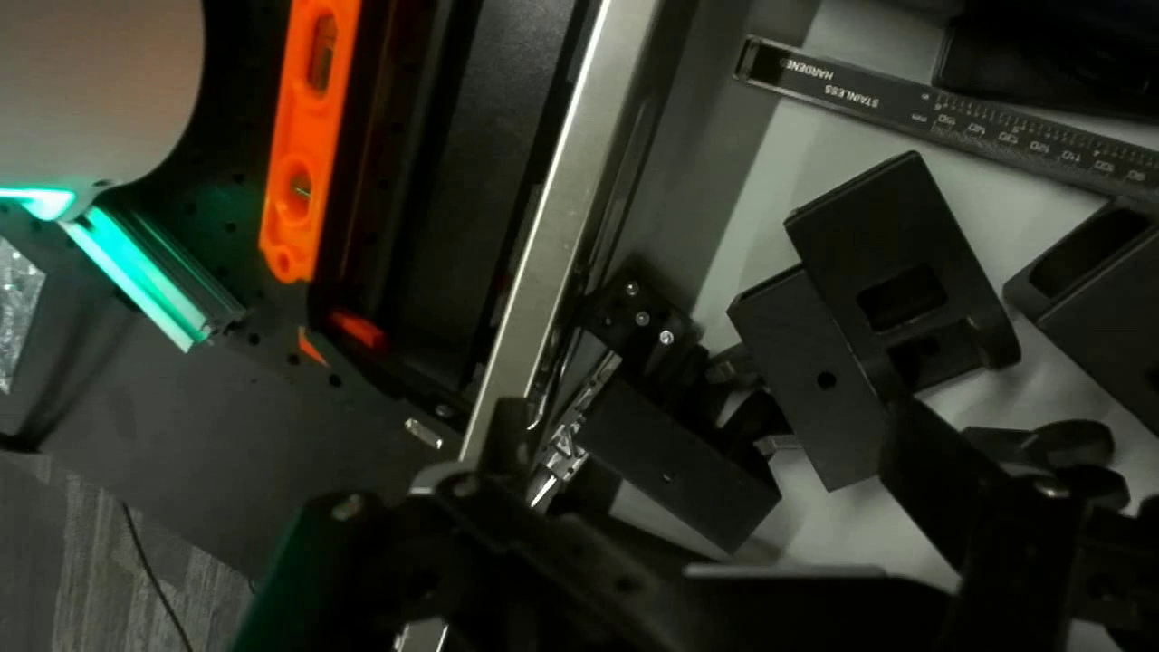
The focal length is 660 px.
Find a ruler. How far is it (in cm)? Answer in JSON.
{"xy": [960, 113], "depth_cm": 22.9}
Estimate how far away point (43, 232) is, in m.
0.377
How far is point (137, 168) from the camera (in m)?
0.289
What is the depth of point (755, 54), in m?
0.246
